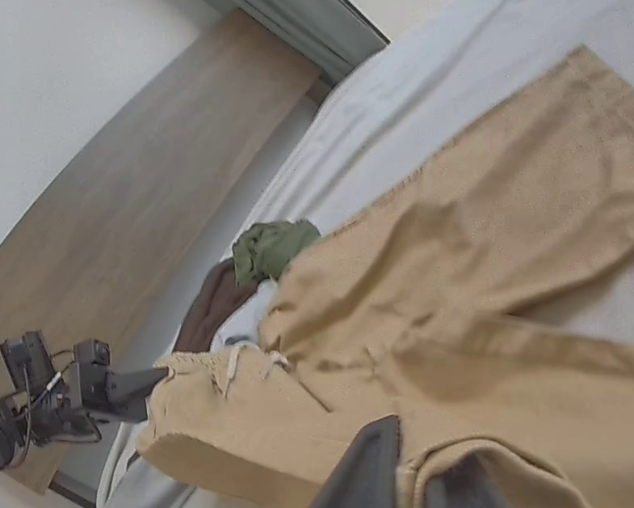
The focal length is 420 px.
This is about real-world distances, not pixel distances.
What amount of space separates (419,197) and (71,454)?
3.542ft

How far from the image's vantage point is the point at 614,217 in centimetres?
19.4

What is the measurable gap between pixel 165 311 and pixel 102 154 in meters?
0.452

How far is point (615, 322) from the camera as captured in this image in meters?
0.169

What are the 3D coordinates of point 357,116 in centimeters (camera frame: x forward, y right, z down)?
(86.4, 8.1, -29.1)

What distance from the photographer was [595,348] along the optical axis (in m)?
0.160

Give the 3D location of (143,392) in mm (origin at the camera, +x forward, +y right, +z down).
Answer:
(441, -188, 149)

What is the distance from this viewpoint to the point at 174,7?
1.320m

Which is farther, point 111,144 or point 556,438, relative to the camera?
point 111,144

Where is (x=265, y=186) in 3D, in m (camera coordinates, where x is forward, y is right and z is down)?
(1.346, -0.169, -0.212)

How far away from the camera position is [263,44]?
54.01 inches

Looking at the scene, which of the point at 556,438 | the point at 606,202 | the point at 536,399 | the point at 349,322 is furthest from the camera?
the point at 349,322

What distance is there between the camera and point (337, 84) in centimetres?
145.8

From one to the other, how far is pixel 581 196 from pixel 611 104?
90mm

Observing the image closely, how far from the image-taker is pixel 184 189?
1.165 metres

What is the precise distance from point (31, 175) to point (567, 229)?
1.234m

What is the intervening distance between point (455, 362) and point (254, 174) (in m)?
1.193

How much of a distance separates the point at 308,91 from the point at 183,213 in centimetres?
65.6

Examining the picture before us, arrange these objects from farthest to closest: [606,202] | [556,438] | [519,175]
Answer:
[519,175] → [606,202] → [556,438]

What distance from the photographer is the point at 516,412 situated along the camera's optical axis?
0.578 feet

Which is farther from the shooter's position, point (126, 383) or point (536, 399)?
point (126, 383)

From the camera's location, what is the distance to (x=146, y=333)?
1.080 metres

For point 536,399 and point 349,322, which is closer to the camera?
point 536,399
